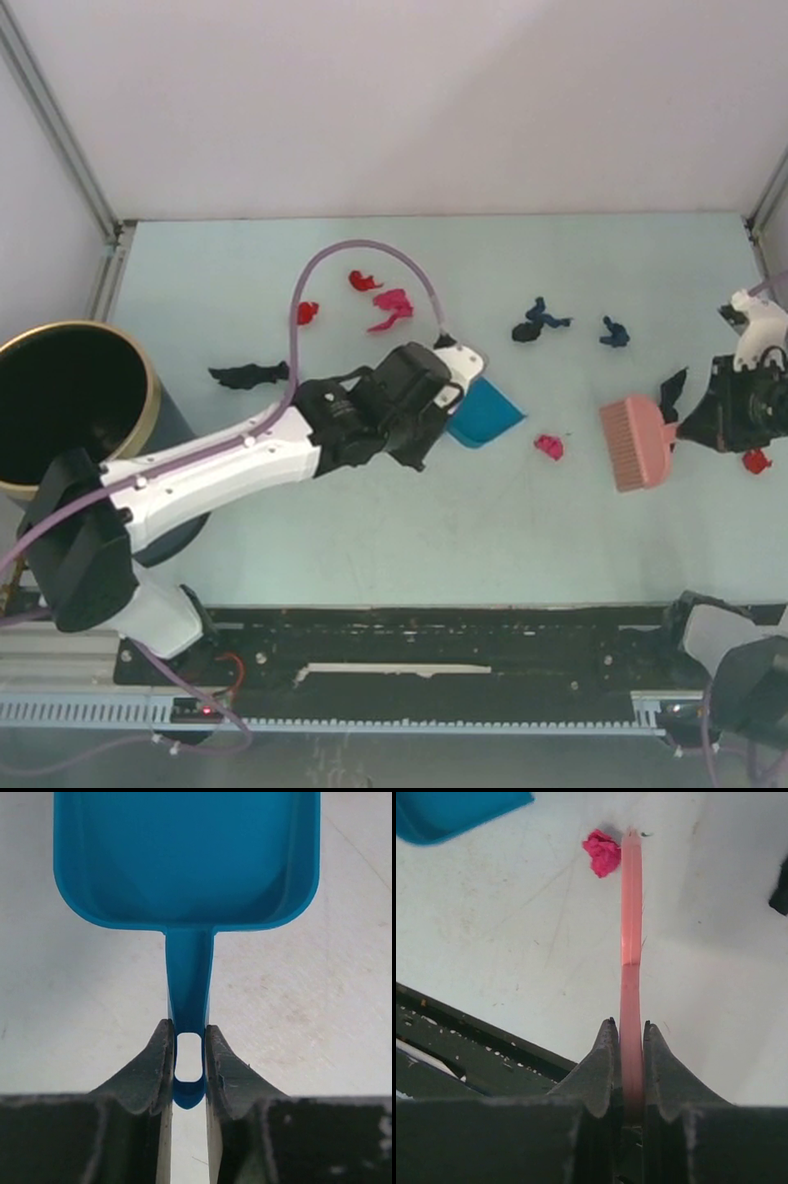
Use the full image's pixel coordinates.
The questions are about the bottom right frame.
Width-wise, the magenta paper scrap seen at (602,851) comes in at 1.5 inches.
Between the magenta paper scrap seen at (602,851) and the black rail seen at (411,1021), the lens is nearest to the magenta paper scrap.
